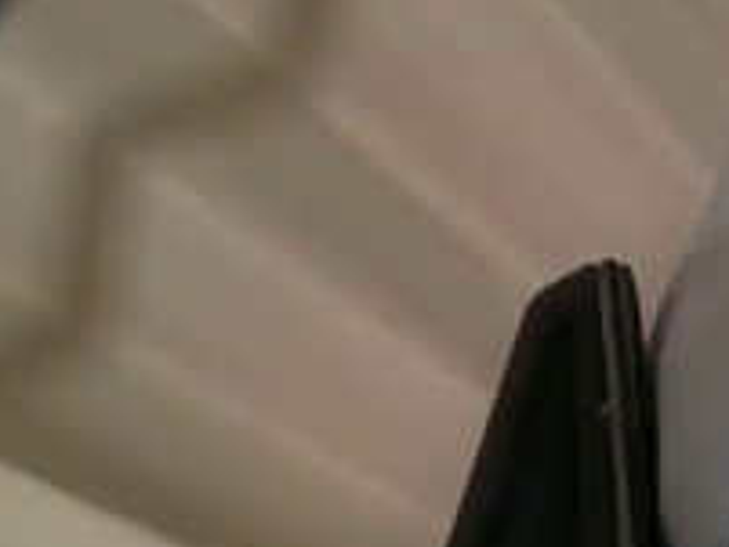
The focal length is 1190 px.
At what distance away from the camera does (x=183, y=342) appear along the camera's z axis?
1.588ft

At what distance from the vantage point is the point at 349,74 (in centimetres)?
47.6

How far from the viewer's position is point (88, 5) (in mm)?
431

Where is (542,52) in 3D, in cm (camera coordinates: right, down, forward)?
(7.7, -9.5, 50.4)

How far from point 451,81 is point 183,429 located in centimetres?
18.0

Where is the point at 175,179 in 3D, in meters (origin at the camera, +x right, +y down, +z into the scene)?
(-0.068, -0.035, 0.461)

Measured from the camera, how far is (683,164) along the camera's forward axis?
1.828 feet

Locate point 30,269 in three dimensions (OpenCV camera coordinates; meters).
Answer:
(-0.118, -0.001, 0.453)

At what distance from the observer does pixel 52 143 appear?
0.440 meters

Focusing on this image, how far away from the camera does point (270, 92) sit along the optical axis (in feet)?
1.529

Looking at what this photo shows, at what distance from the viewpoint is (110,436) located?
487mm

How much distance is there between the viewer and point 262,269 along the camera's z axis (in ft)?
1.598

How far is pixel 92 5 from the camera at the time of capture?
43.2 cm

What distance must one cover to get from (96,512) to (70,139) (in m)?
0.154
